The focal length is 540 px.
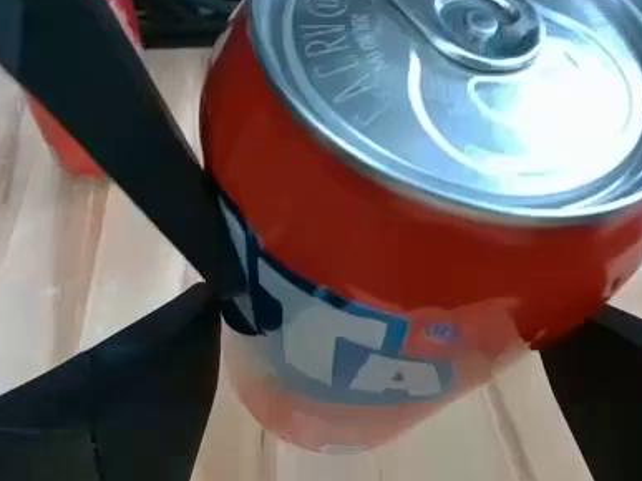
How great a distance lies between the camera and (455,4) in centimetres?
6.7

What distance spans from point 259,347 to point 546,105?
0.06m

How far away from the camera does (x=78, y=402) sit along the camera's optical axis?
2.48 inches

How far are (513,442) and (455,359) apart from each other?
6.94 inches

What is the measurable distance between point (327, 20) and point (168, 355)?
5.1 centimetres

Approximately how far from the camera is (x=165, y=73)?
0.38 m

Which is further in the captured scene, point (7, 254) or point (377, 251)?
point (7, 254)

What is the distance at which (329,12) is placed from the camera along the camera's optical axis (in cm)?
6.5

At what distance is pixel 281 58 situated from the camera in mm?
61

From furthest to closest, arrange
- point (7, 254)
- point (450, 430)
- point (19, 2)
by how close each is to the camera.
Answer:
1. point (7, 254)
2. point (450, 430)
3. point (19, 2)

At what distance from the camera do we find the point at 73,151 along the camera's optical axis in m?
0.30

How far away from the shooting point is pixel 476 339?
0.07m

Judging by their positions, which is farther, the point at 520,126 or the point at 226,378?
the point at 226,378

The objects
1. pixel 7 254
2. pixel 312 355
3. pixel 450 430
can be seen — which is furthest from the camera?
pixel 7 254

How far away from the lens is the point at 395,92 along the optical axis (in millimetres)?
61

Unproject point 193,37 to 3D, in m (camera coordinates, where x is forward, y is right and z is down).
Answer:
(0.393, -0.093, -0.150)

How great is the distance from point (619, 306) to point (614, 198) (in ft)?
0.79

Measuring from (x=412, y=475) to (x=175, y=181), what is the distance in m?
0.19

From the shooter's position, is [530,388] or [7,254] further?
[7,254]

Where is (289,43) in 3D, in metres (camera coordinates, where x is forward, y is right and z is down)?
(0.062, -0.004, -0.023)

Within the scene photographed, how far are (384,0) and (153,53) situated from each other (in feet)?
1.21

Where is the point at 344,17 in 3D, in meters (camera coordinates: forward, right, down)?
(0.065, 0.003, -0.027)

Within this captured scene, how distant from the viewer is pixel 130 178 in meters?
0.06
